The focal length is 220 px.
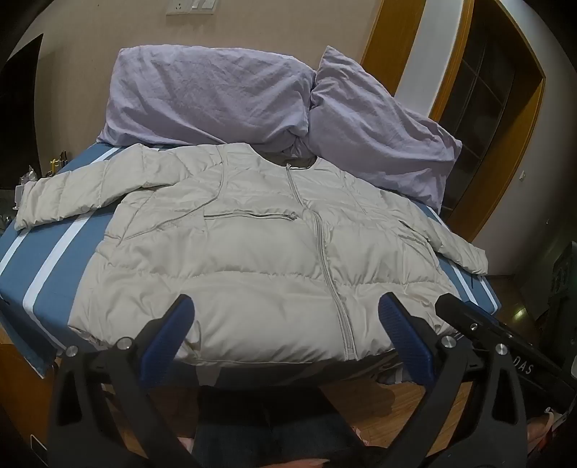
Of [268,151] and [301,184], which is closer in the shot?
[301,184]

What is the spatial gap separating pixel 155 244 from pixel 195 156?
0.294m

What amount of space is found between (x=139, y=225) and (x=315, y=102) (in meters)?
0.570

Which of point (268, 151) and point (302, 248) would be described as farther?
point (268, 151)

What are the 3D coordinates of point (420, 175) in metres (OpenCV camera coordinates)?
(0.472, -0.208, 0.664)

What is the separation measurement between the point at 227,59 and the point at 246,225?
49.3 centimetres

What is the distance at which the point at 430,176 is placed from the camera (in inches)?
26.97

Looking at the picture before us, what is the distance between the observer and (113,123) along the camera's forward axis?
42.6cm

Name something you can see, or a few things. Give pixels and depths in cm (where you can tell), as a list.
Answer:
- bed [54, 259]
- pale puffer jacket [252, 252]: 24.3 cm

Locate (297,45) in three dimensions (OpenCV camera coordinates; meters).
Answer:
(0.031, -0.592, 0.506)

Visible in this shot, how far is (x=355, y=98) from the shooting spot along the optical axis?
0.532 meters

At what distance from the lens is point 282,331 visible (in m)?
0.176

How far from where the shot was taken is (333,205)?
398 millimetres

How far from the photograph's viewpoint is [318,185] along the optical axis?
19.76 inches

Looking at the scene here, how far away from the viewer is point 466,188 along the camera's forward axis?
1.338 m

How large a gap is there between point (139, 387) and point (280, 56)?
2.342ft

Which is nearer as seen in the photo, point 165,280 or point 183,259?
point 165,280

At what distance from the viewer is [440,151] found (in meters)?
0.648
